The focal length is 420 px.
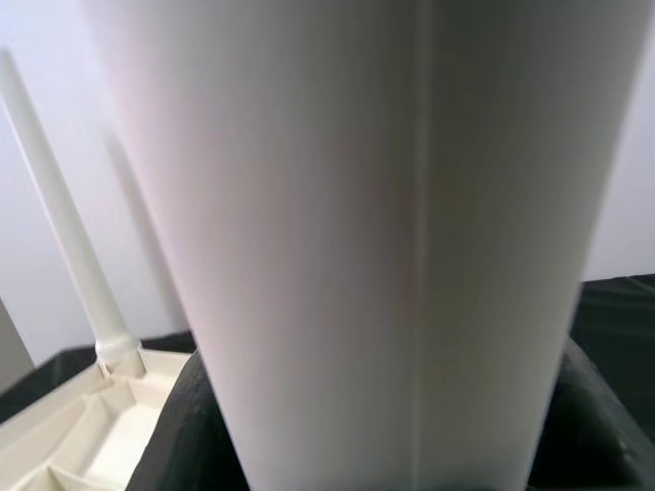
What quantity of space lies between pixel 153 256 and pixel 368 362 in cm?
56.9

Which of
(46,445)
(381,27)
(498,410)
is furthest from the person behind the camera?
(46,445)

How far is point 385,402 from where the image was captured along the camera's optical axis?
0.057 m

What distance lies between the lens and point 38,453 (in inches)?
14.63

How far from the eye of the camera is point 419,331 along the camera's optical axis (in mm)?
51

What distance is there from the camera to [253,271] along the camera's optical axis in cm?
4.9

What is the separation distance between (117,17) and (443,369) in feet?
0.176

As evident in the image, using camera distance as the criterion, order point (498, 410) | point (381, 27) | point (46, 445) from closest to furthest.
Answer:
point (381, 27) → point (498, 410) → point (46, 445)

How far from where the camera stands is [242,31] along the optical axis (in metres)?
0.038

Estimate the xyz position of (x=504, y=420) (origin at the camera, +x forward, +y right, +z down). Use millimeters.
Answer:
(61, 26, 27)

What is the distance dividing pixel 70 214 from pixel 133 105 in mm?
539

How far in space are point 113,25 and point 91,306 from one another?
0.572 metres

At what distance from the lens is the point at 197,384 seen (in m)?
0.067

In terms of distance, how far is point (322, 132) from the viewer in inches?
1.61

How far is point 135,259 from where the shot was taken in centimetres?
57.3

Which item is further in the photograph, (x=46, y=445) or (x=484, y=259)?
(x=46, y=445)

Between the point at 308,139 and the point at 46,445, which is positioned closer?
the point at 308,139

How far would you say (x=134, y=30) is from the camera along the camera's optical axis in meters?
0.038

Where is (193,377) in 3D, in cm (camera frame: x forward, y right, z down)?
(6.7, -2.2, 2.3)

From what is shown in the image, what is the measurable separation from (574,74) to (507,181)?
12 millimetres

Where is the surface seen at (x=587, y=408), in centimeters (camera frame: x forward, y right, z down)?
(6.3, 3.9, 2.6)

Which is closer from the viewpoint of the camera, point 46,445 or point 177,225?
point 177,225
